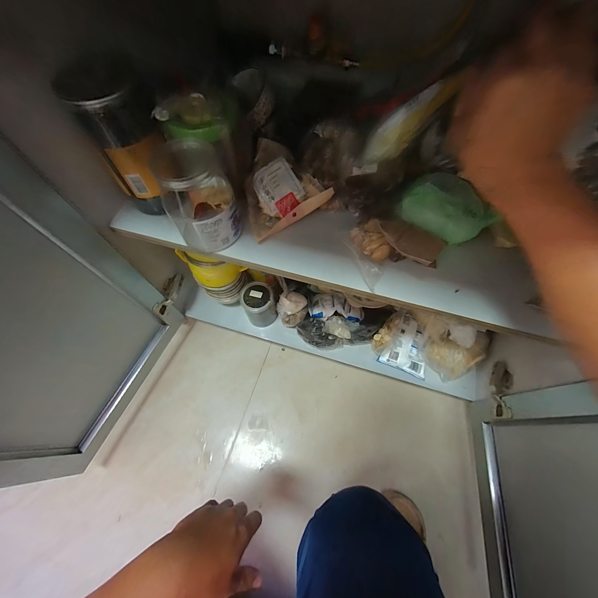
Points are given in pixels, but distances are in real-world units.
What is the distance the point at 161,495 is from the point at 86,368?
34.0cm

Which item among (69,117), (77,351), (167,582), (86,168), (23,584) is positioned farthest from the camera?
(23,584)

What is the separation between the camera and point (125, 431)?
0.673m

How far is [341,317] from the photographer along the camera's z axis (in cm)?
67.0

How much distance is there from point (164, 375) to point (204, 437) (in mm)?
207

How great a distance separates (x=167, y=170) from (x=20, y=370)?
0.422 metres

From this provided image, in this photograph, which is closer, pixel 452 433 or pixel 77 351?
pixel 77 351

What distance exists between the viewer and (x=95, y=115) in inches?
13.21

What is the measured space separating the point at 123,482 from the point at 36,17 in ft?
2.723

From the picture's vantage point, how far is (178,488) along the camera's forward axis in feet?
2.017

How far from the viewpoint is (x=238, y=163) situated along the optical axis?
1.371 ft

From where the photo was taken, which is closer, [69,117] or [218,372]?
[69,117]

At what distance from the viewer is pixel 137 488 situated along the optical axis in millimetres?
614

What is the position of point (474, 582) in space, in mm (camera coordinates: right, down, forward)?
(354, 571, 529)

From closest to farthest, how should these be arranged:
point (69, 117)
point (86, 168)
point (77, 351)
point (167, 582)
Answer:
point (167, 582) < point (69, 117) < point (86, 168) < point (77, 351)

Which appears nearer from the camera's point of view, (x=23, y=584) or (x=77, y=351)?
(x=77, y=351)

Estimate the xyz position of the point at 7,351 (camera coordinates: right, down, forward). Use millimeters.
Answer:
(-458, 82, 413)

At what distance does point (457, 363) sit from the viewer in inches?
23.46

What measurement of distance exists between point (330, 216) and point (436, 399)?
569 mm

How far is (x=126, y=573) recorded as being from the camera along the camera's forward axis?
266 millimetres

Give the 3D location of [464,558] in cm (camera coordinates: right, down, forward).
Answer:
(34.9, 54.8, 55.4)

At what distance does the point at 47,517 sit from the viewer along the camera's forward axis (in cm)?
61.2

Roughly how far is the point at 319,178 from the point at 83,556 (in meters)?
0.918
